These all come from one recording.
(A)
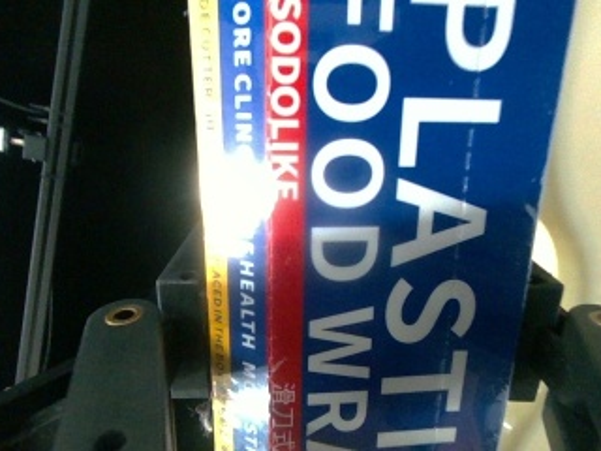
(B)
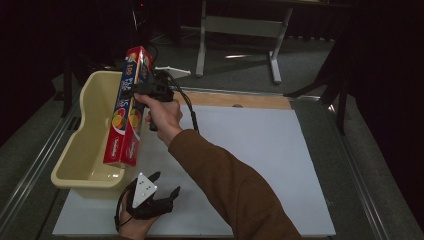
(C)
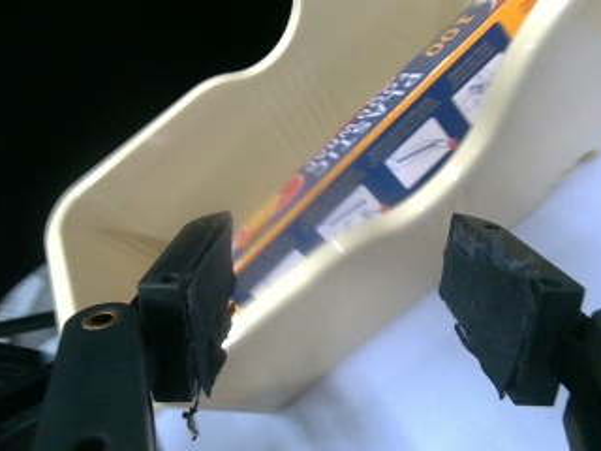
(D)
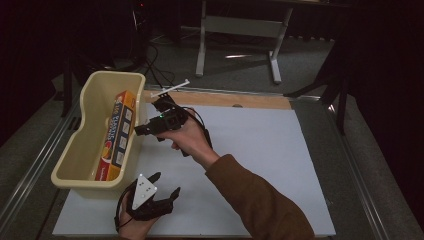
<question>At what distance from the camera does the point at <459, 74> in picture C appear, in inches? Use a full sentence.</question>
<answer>The point at <459, 74> in picture C appears at a camera distance of 8.7 inches.</answer>
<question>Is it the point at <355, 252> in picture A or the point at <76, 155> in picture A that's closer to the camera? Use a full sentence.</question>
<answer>Of the point at <76, 155> in picture A and the point at <355, 252> in picture A, the one nearer the lens is the point at <355, 252> in picture A.</answer>
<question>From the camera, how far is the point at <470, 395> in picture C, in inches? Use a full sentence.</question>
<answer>The range from the camera to the point at <470, 395> in picture C is 10.2 inches.</answer>
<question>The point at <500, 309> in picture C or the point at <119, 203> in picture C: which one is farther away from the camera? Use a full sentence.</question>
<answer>Checking the point at <500, 309> in picture C against the point at <119, 203> in picture C, the farther from the camera turns out to be the point at <119, 203> in picture C.</answer>
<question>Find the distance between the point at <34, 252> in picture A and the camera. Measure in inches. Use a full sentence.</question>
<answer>The camera sees the point at <34, 252> in picture A at a depth of 30.7 inches.</answer>
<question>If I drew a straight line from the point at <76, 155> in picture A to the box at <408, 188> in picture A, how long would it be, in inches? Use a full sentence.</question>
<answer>The 3D distance between the point at <76, 155> in picture A and the box at <408, 188> in picture A comes to 33.4 inches.</answer>
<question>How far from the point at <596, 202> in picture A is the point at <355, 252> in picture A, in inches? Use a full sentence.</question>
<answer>The direct distance between the point at <355, 252> in picture A and the point at <596, 202> in picture A works out to 10.4 inches.</answer>
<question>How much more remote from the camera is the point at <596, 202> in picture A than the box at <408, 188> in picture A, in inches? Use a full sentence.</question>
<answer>The range offset of the point at <596, 202> in picture A beyond the box at <408, 188> in picture A is 7.7 inches.</answer>
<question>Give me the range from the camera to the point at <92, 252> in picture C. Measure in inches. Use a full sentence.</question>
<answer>The camera's distance to the point at <92, 252> in picture C comes out to 10.2 inches.</answer>
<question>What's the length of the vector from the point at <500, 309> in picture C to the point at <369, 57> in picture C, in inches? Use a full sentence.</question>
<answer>As the crow flies, the point at <500, 309> in picture C to the point at <369, 57> in picture C is 10.9 inches.</answer>
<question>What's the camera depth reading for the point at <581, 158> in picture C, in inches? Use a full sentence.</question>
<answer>The depth of the point at <581, 158> in picture C is 11.9 inches.</answer>
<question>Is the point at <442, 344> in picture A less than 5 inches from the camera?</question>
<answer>yes</answer>
